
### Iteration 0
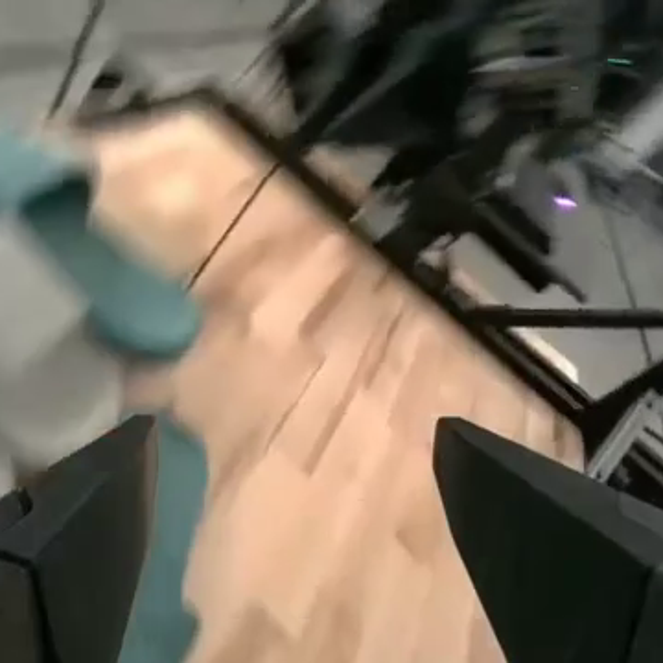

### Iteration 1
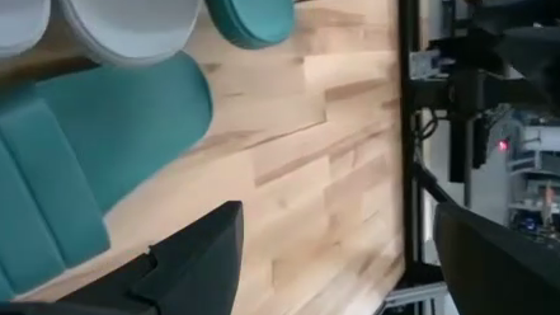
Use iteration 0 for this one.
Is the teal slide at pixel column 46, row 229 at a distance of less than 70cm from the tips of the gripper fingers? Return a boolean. True
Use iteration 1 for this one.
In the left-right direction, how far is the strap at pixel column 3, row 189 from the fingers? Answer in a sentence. Relative to the jaws, the side-to-side position of the strap at pixel column 3, row 189 is 15.5cm left.
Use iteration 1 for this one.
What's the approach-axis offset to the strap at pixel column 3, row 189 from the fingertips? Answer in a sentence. Projected onto the approach axis, the distance from the fingertips to the strap at pixel column 3, row 189 comes to 8.0cm.
